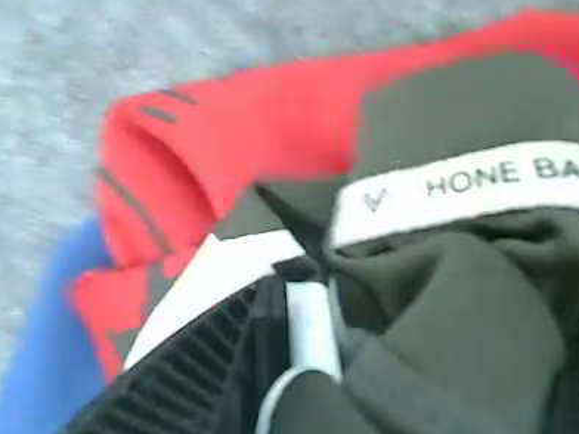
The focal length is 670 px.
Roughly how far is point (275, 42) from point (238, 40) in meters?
0.01

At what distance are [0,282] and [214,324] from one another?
4.69 inches

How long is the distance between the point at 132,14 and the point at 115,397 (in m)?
0.13

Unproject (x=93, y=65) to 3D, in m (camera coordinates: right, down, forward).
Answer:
(-0.057, -0.044, 0.198)

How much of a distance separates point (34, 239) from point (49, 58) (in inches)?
2.12

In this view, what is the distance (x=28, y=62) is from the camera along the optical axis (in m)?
0.20

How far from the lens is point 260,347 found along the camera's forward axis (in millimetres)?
112

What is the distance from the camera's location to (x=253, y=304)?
117mm

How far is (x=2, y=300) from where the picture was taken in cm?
20.7

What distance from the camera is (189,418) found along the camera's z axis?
0.310 feet

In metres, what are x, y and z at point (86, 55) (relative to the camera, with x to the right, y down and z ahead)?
(-0.059, -0.047, 0.198)

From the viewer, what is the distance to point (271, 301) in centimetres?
12.0

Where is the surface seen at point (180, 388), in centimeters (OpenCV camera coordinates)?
(-1.6, 2.5, 9.9)

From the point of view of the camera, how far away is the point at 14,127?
0.20m

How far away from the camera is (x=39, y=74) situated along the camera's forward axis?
200mm

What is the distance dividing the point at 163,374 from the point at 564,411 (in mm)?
57

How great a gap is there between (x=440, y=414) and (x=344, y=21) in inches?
5.01

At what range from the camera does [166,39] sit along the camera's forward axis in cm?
19.5
